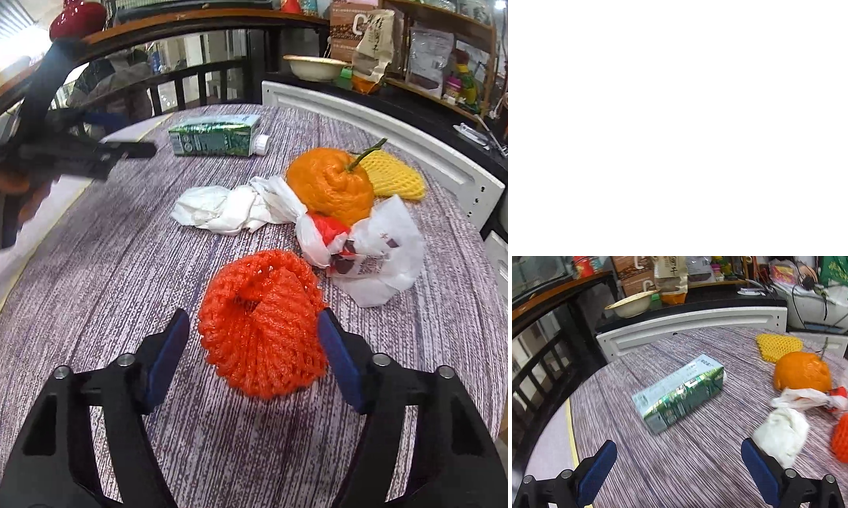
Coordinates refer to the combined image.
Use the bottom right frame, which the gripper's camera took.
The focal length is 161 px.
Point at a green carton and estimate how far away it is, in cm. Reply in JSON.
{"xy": [682, 393], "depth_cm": 19.2}
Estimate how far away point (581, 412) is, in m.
0.280
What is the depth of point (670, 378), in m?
0.208
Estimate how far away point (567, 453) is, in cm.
21.5
